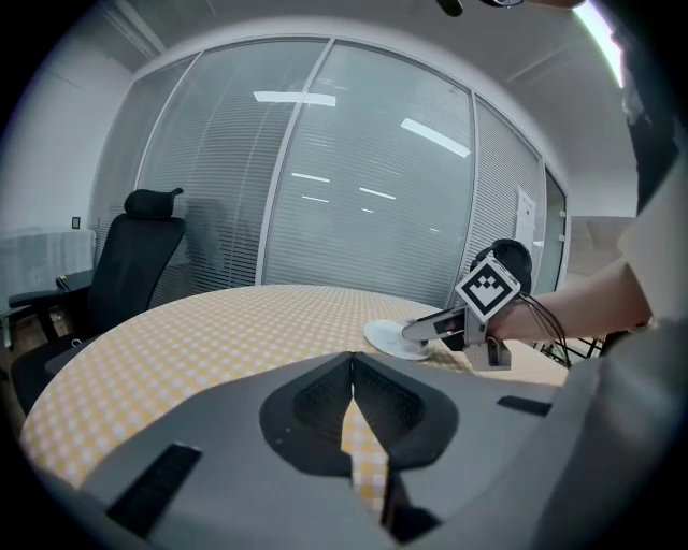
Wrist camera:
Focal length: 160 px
<question>For the spot at (x=456, y=349) and the spot at (x=411, y=308), which is farther from the camera?</question>
<answer>The spot at (x=411, y=308).</answer>
<question>Give me the depth of the plate at (x=385, y=337).</question>
<answer>About 12.2 inches.</answer>
<question>The spot at (x=456, y=349) and the plate at (x=385, y=337): distance?</question>
<answer>About 5.5 inches.</answer>
<question>Of the spot at (x=269, y=337) and the spot at (x=439, y=219), which lies nearer to the camera?</question>
<answer>The spot at (x=269, y=337).</answer>
<question>Answer this for the image: the spot at (x=470, y=351) closer to the camera than the spot at (x=450, y=230)?</question>
<answer>Yes.</answer>
<question>Depth estimate for the spot at (x=468, y=268), please.</question>
<answer>About 33.6 inches.</answer>
<question>What is the distance between the spot at (x=450, y=230) and the spot at (x=468, y=268), measured point to point?</question>
<answer>About 10.4 inches.</answer>
